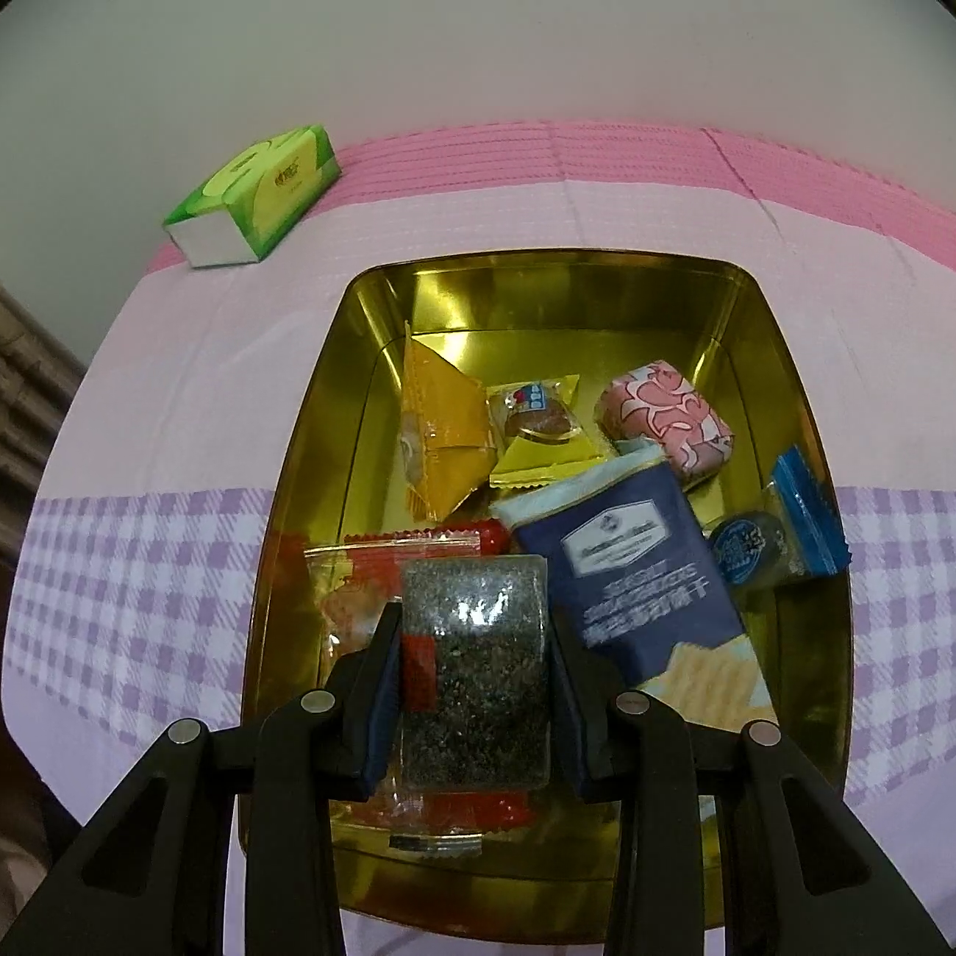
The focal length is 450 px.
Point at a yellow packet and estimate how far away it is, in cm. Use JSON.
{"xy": [446, 434], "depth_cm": 15.2}
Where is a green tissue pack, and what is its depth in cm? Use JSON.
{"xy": [258, 195], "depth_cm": 25.9}
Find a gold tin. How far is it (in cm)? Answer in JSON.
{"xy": [317, 442], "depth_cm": 16.0}
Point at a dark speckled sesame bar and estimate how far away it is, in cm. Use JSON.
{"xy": [475, 677], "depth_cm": 9.9}
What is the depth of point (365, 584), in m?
0.144
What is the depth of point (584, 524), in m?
0.133
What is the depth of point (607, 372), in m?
0.195
